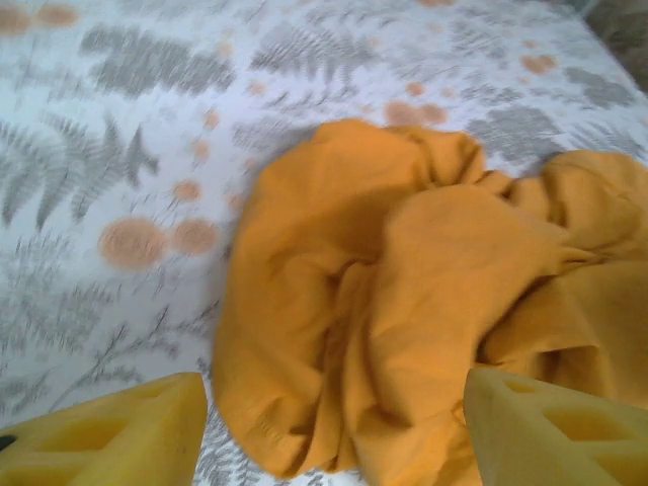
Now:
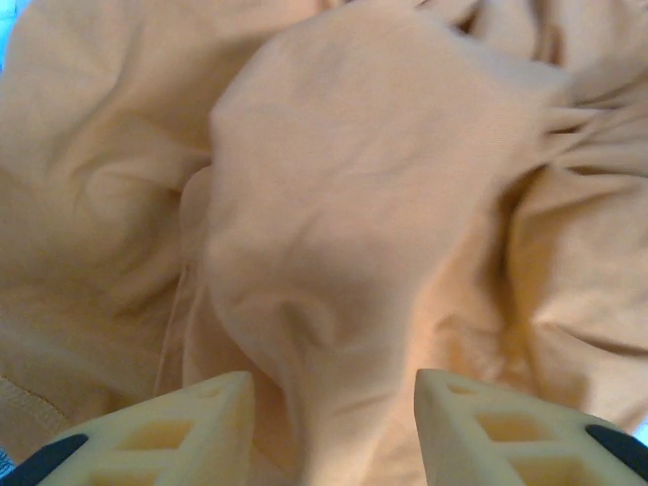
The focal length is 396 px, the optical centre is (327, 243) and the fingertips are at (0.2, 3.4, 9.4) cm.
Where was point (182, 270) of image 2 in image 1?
[336, 324]
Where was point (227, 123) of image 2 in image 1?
[391, 232]
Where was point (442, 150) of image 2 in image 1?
[501, 262]
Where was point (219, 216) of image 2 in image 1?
[385, 279]
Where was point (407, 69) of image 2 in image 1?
[483, 219]
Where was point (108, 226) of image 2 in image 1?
[297, 291]
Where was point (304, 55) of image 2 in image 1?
[429, 206]
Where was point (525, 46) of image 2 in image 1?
[543, 211]
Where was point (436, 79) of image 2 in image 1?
[498, 226]
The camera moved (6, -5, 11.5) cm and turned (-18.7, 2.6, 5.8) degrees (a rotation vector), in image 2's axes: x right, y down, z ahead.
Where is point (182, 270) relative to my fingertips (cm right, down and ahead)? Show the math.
In image 1: (336, 324)
Lens distortion: small
Corrected for the turn = (336, 324) rotated by (18.7, -2.6, -5.8) degrees = (319, 193)
Shift in x = 319 - 182 = 137 px
Pixels from centre = 319 - 327 = -8 px
Depth = (focal length * move right - pixels from centre * move ahead) / shift = (396 * 6 - (-8) * 11.5) / 137 = (2376 - (-92)) / 137 = 2468 / 137 = 18.0 cm
Right of the camera = (x - centre x) * depth / focal length = (182 - 327) * 18.0 / 396 = -6.6 cm
Down from the camera = (y - centre y) * depth / focal length = (270 - 243) * 18.0 / 396 = 1.2 cm
Offset = (right, down, depth) - fingertips = (-6.6, 1.2, 18.0) - (0.2, 3.4, 9.4) = (-6.8, -2.2, 8.6) cm
Is that point where the fingertips would close? no
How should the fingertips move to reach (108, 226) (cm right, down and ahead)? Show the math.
In image 1: (297, 291)
Lens distortion: small
Corrected for the turn = (297, 291) rotated by (18.7, -2.6, -5.8) degrees = (277, 164)
Shift in x = 277 - 108 = 169 px
Pixels from centre = 277 - 327 = -50 px
Depth = (focal length * move right - pixels from centre * move ahead) / shift = (396 * 6 - (-50) * 11.5) / 169 = (2376 - (-575)) / 169 = 2951 / 169 = 17.5 cm
Right of the camera = (x - centre x) * depth / focal length = (108 - 327) * 17.5 / 396 = -9.7 cm
Down from the camera = (y - centre y) * depth / focal length = (226 - 243) * 17.5 / 396 = -0.8 cm
Offset = (right, down, depth) - fingertips = (-9.7, -0.8, 17.5) - (0.2, 3.4, 9.4) = (-9.9, -4.2, 8.1) cm
Is that point where the fingertips would close? no
